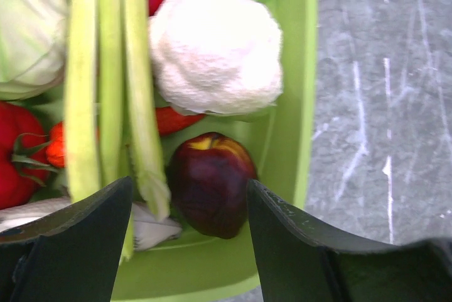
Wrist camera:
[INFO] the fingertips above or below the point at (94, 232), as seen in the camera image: Above.
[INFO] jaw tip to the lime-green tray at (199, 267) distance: 9.5 centimeters.
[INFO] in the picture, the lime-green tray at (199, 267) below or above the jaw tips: Below.
